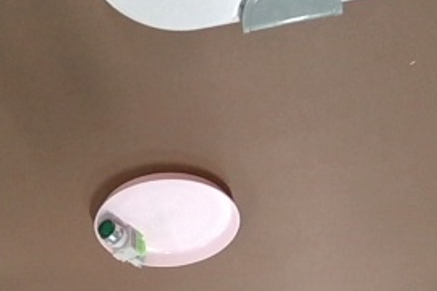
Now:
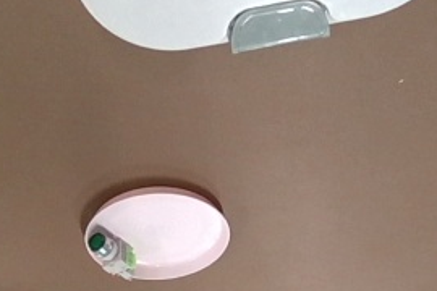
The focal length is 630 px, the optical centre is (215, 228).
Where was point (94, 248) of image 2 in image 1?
[104, 235]
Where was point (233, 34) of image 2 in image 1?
[245, 13]
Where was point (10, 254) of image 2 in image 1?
[20, 242]
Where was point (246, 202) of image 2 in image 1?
[256, 188]
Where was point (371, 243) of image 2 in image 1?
[382, 228]
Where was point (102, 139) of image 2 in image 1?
[111, 125]
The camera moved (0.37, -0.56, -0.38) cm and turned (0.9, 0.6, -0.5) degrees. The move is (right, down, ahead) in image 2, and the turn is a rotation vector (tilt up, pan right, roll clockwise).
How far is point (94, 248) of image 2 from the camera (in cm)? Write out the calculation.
In image 1: (104, 235)
Lens distortion: small
With the camera's turn undone = (104, 235) rotated by (-0.9, -0.6, 0.5) degrees = (97, 244)
Disparity in y = 244 − 248 = -4 px, too small to triangulate
Depth by eye ≈ 79.6 cm
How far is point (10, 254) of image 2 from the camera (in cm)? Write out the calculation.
In image 1: (20, 242)
Lens distortion: small
With the camera's turn undone = (20, 242) rotated by (-0.9, -0.6, 0.5) degrees = (12, 250)
Disparity in y = 250 − 254 = -4 px, too small to triangulate
Depth by eye ≈ 82.6 cm
